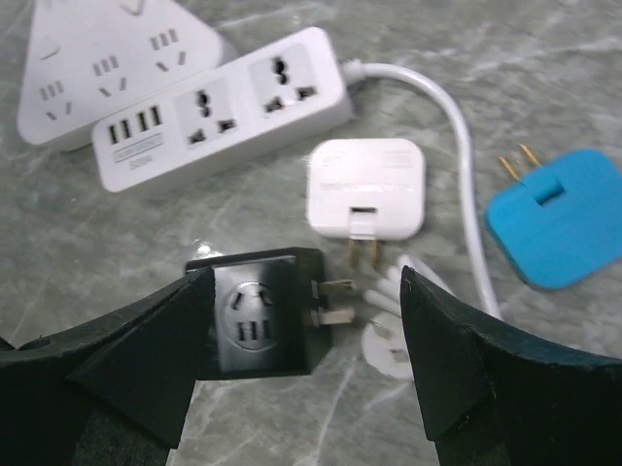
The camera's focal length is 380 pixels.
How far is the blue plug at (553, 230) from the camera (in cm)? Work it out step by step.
Actual size ≈ 6.5 cm
Edges: (553, 161), (553, 287)
Size in pixels = 287 − 161 = 126 px
Distance = focal length × actual size ÷ size in pixels = 380 × 6.5 ÷ 126 = 19.6 cm
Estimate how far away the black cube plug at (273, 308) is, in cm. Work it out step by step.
Actual size ≈ 5.6 cm
Edges: (266, 250), (281, 375)
Size in pixels = √((281 − 266)² + (375 − 250)²) = 126 px
Distance = focal length × actual size ÷ size in pixels = 380 × 5.6 ÷ 126 = 16.9 cm
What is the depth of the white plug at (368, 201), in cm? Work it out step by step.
Actual size ≈ 6.5 cm
Edges: (307, 201), (424, 201)
Size in pixels = 424 − 307 = 117 px
Distance = focal length × actual size ÷ size in pixels = 380 × 6.5 ÷ 117 = 21.1 cm
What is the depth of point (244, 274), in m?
0.18
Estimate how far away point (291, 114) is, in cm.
21.1
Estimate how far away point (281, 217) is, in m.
0.24
